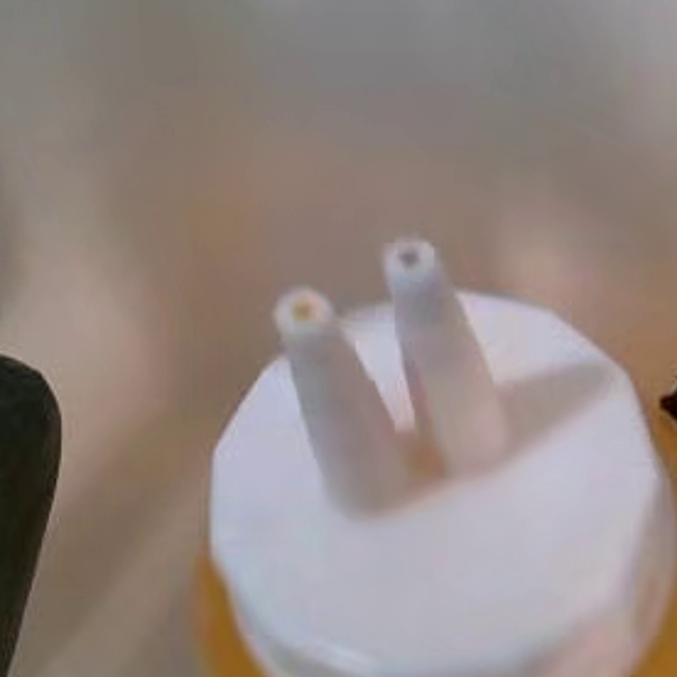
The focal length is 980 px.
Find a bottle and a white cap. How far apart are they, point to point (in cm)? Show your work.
Bottle: at (477, 587), depth ≈ 6.5 cm
White cap: at (445, 521), depth ≈ 6.8 cm
Offset across the image ≈ 0.4 cm
Depth offset = 6.8 - 6.5 = 0.3 cm
Straight-line distance = √(offset across the image² + depth offset²) = √(0.4² + 0.3²) = 0.5 cm
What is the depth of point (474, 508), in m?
0.069
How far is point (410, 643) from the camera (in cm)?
6.3
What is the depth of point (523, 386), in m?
0.076
